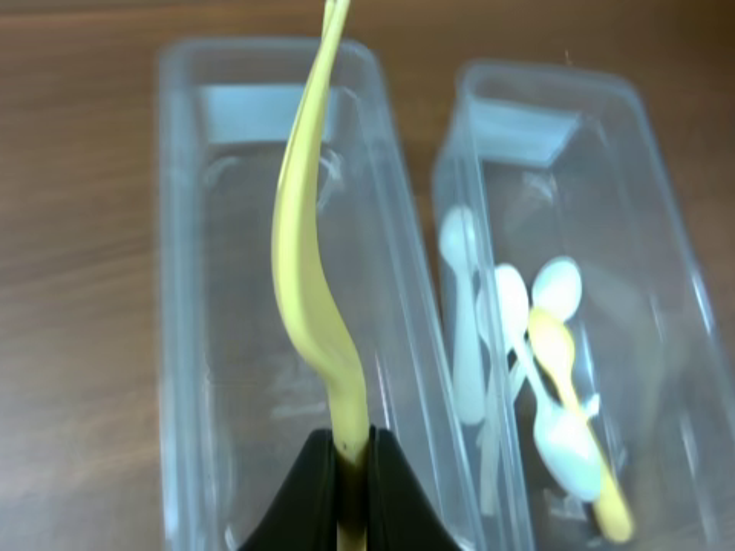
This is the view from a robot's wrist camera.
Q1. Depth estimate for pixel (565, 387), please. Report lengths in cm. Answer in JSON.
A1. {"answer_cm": 34.9}

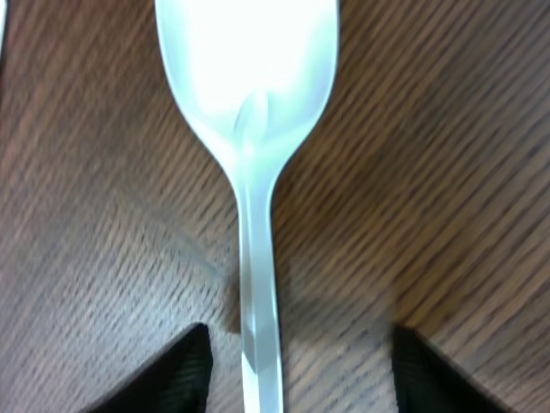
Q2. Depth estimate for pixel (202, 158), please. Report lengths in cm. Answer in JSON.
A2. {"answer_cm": 9.6}

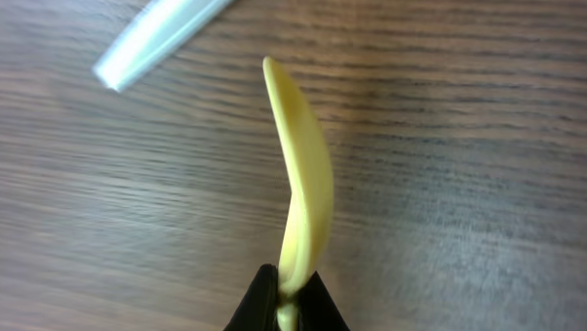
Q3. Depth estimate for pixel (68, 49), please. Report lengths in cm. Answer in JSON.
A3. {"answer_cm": 9.8}

